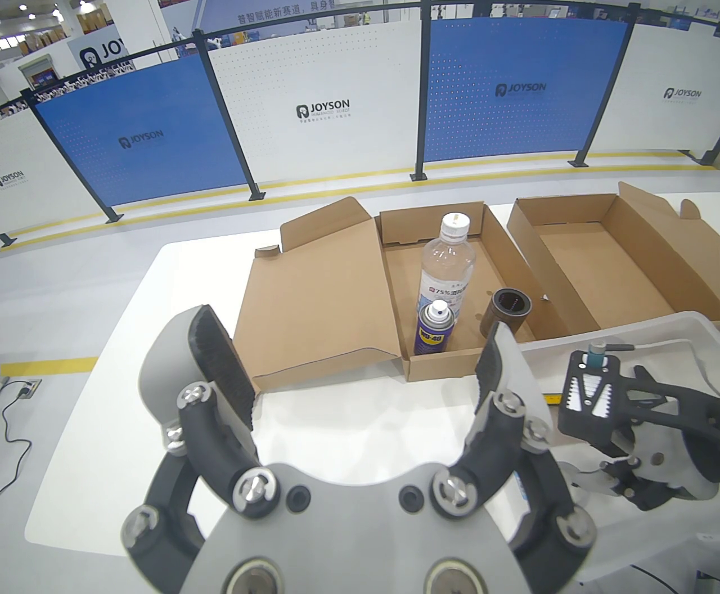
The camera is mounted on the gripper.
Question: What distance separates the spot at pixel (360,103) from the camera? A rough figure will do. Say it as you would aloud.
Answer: Seven feet

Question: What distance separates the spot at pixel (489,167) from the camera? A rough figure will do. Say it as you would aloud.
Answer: Eight feet

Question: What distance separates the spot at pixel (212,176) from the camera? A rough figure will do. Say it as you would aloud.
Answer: Eight feet

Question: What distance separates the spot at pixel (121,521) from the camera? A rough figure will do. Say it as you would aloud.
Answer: One foot

